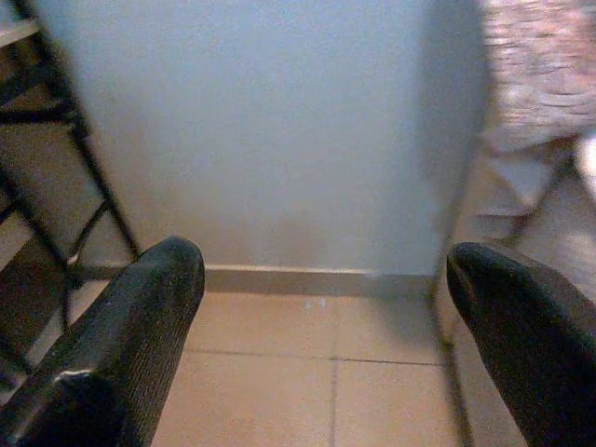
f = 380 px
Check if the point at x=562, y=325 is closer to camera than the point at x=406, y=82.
Yes
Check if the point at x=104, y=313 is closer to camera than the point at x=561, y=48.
Yes
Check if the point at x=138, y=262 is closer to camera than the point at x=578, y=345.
No
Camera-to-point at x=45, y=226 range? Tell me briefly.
The point at x=45, y=226 sits about 34.7 inches away.
